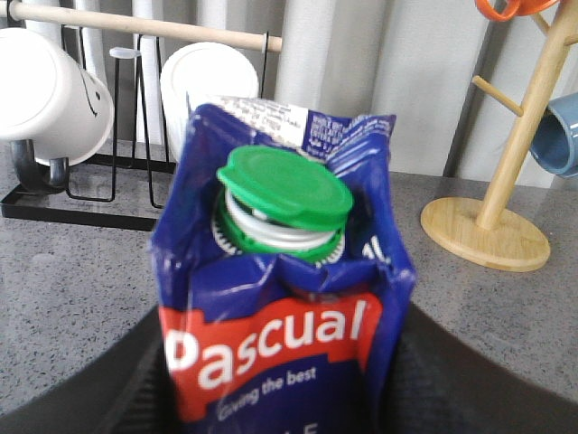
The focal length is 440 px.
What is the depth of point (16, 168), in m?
0.33
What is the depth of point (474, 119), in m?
0.58
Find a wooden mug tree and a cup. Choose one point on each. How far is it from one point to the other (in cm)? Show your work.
Wooden mug tree: at (480, 231), depth ~ 48.0 cm
Cup: at (203, 70), depth ~ 34.3 cm
Offset across the image ~ 30.4 cm
Depth offset = 48.0 - 34.3 = 13.7 cm
Distance = sqrt(offset across the image**2 + depth offset**2) = sqrt(30.4**2 + 13.7**2) = 33.3 cm
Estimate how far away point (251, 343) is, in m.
0.08
